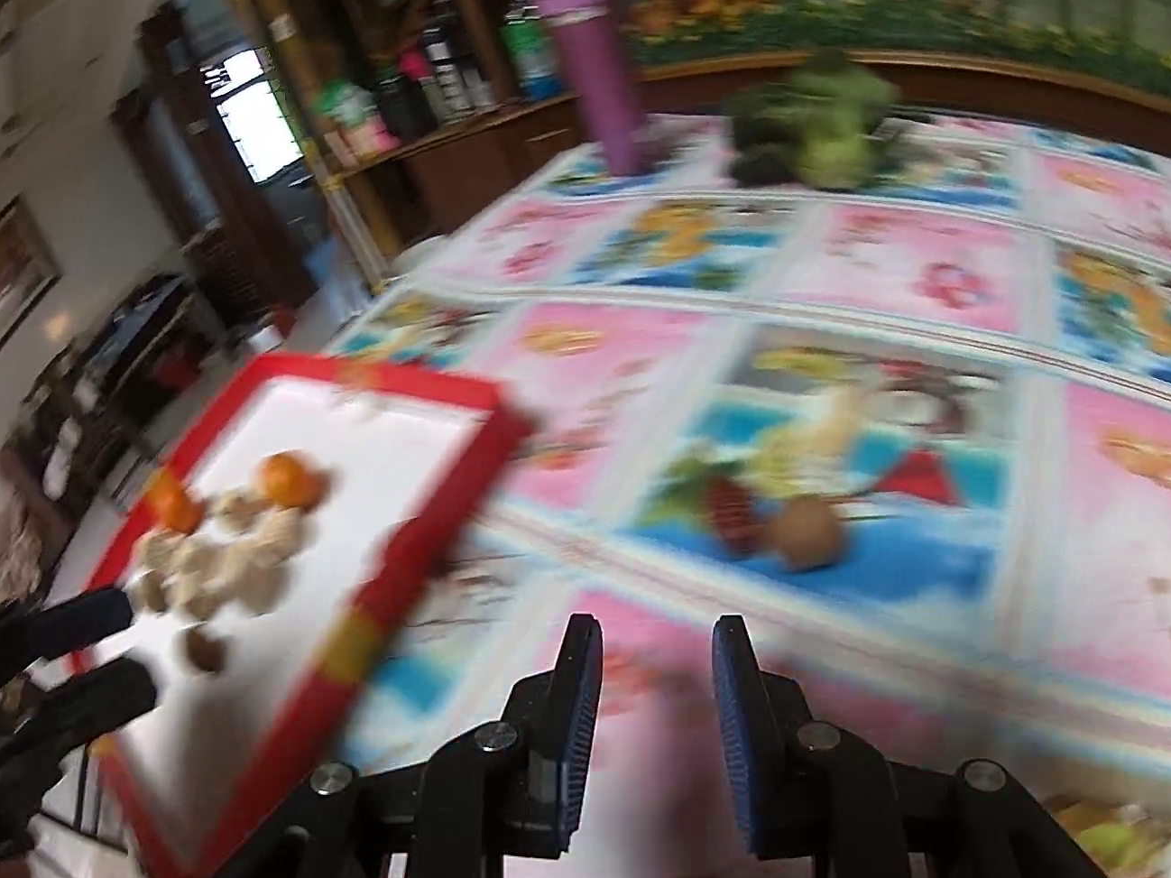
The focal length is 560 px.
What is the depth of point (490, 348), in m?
0.30
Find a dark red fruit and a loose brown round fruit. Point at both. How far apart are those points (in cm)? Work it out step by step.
Dark red fruit: at (727, 511), depth ≈ 17.2 cm
Loose brown round fruit: at (806, 536), depth ≈ 15.3 cm
Gap across the image ≈ 2.2 cm
Depth gap = 17.2 - 15.3 = 1.9 cm
Total distance = √(gap across the image² + depth gap²) = √(2.2² + 1.9²) = 2.9 cm
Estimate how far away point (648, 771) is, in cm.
13.6
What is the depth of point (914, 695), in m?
0.13
